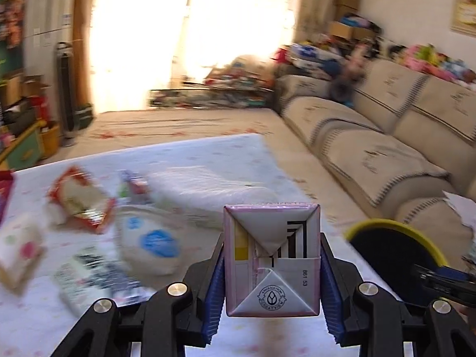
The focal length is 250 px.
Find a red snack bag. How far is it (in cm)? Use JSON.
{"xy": [75, 190], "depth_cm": 28.1}
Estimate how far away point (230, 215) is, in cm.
9.6
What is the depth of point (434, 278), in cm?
24.9
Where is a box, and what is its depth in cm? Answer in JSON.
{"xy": [272, 246], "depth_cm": 9.5}
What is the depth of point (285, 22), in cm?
248.1
